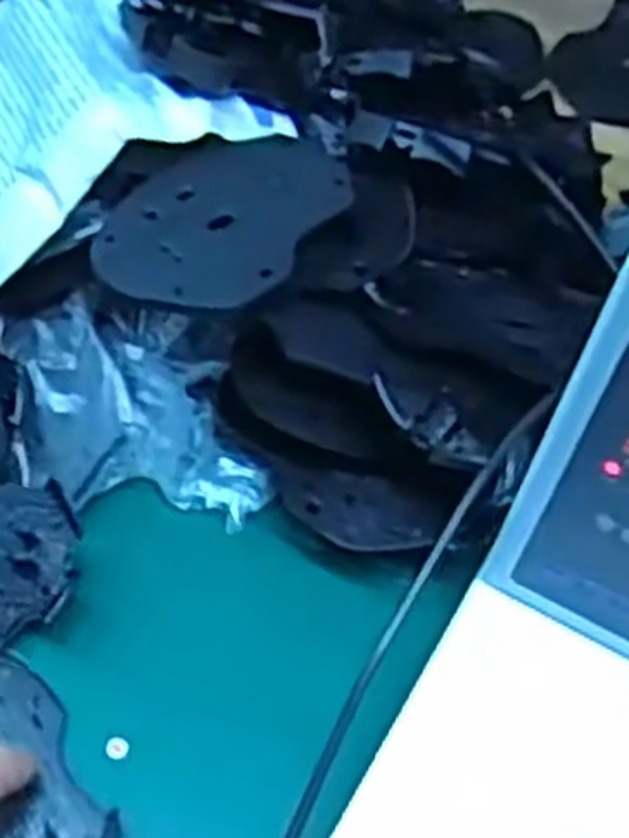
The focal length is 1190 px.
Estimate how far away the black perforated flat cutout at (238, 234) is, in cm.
46.8
